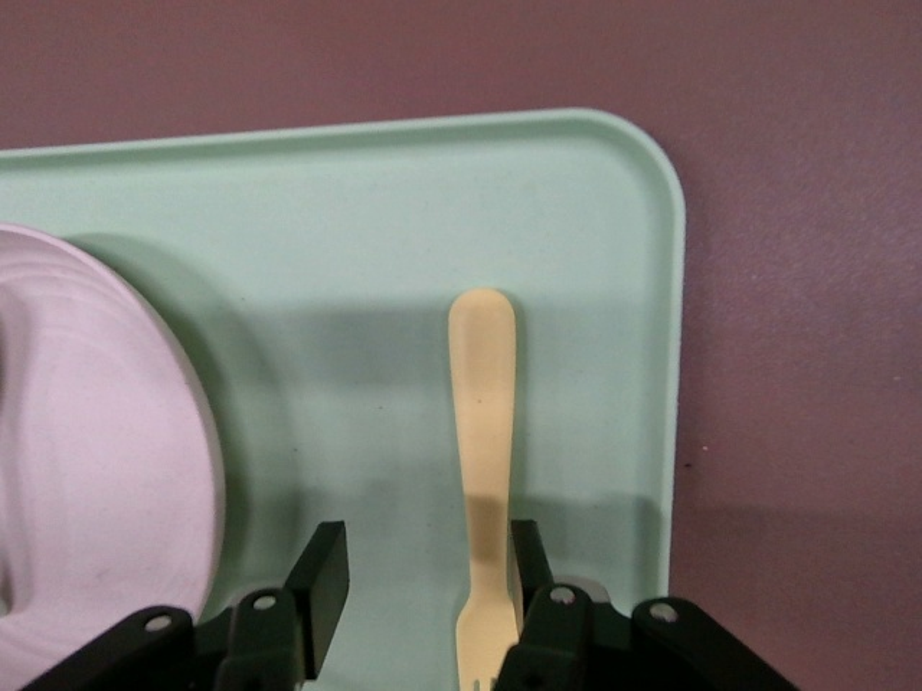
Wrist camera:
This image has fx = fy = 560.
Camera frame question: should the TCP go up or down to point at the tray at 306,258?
Up.
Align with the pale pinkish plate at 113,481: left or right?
Left.
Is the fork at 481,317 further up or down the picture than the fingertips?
Up.
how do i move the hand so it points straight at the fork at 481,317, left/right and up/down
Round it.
2 cm to the right; 7 cm up.
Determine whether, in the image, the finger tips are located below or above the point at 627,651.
Above.
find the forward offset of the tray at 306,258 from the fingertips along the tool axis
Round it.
5 cm.
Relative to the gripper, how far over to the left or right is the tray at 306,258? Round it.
5 cm to the left.
